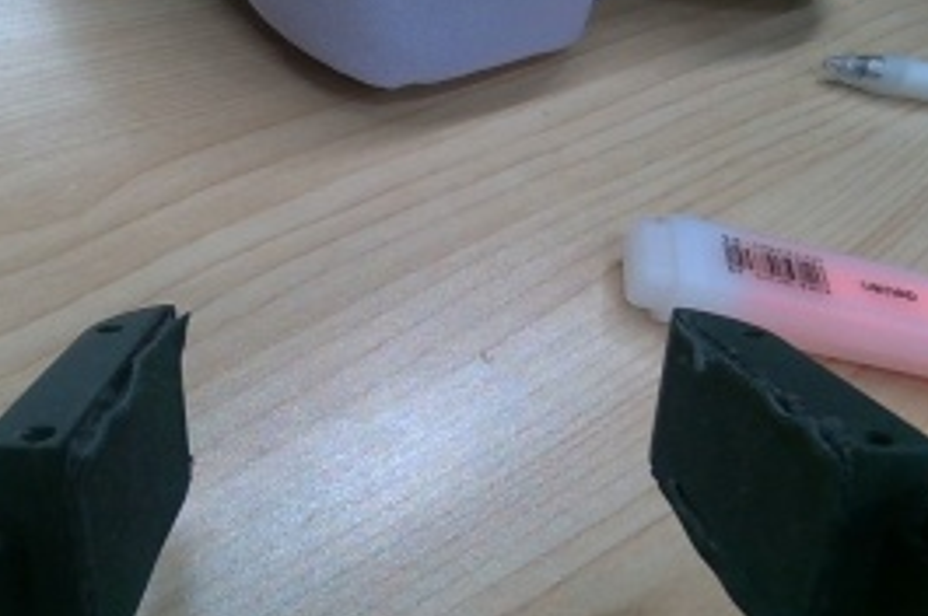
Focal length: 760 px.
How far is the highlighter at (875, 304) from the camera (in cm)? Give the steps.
Physical size: about 2.2 cm
Opposite edges: (863, 362), (884, 266)
Size in the image = sqrt((884 - 863)^2 + (362 - 266)^2) = 98 px
Depth = focal length * physical size / size in the image = 760 * 2.2 / 98 = 17.1 cm
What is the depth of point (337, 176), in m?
0.174
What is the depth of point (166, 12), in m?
0.196
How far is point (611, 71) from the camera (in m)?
0.217
